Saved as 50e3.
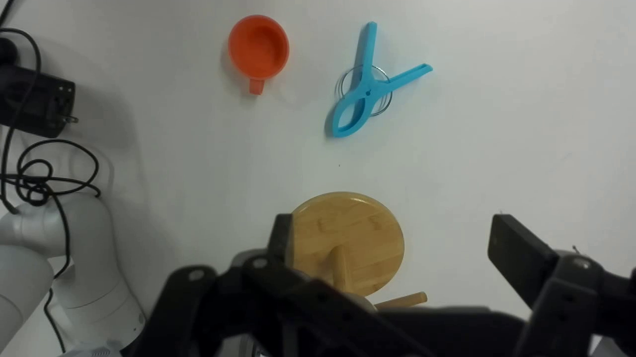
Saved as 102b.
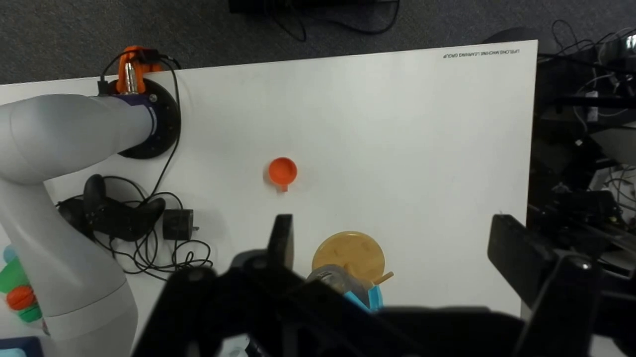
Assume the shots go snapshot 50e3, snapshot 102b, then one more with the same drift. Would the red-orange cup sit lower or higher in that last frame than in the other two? Lower.
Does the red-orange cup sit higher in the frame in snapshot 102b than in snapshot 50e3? No.
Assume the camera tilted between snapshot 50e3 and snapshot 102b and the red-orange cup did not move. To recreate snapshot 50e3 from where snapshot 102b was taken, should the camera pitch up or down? Down.
